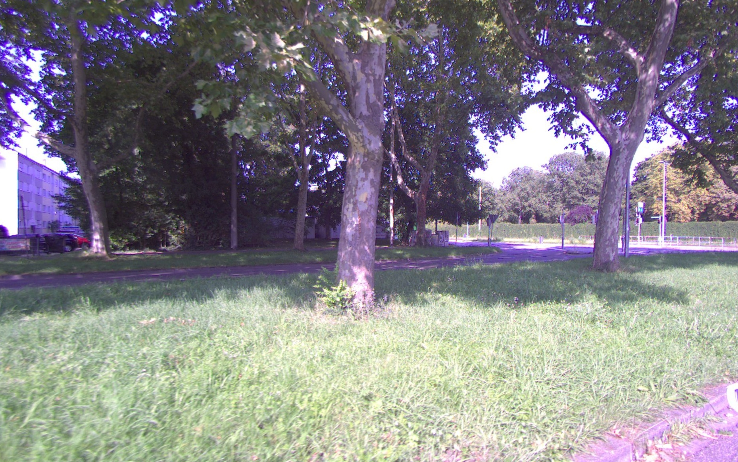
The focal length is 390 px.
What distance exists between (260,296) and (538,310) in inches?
175

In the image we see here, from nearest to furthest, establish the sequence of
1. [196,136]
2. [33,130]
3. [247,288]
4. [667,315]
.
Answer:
[667,315]
[247,288]
[33,130]
[196,136]

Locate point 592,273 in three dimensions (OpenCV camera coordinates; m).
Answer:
(5.94, 1.08, 10.40)

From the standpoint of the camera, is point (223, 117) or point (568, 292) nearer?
point (223, 117)

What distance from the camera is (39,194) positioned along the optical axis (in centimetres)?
6888

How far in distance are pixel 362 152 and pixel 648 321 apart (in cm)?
444

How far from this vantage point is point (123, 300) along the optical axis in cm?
637

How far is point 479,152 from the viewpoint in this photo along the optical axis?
36216 millimetres

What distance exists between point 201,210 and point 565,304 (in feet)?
79.6

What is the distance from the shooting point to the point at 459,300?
6.50 metres

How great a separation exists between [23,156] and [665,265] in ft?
265

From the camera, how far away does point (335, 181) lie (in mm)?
37158

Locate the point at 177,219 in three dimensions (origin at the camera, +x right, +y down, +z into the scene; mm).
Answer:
(-12277, -716, 24932)

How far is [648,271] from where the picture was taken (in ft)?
37.2

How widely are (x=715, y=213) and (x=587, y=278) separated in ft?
220

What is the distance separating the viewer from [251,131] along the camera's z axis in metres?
4.34

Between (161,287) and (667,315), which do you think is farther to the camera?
(161,287)

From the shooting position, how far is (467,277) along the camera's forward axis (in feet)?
30.5

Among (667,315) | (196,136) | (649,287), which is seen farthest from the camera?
(196,136)

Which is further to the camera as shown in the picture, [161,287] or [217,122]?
[161,287]

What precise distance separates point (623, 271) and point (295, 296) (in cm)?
913

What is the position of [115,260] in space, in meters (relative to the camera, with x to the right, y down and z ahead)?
(-10.59, 1.20, 16.27)

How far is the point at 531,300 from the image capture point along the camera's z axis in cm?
641
